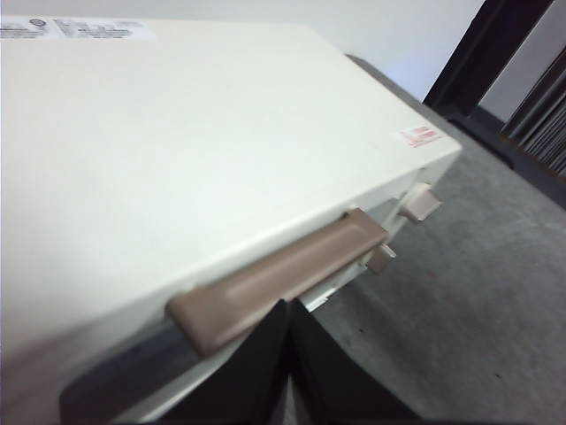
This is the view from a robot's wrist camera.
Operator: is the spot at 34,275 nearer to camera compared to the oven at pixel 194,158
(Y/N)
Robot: Y.
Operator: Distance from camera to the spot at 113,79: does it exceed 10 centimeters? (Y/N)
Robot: Y.
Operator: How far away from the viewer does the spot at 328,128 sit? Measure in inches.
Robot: 11 inches.
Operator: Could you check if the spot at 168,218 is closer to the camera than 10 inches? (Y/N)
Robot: Y.
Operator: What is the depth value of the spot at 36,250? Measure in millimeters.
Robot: 146 millimeters.
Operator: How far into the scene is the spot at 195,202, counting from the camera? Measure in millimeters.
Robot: 189 millimeters.
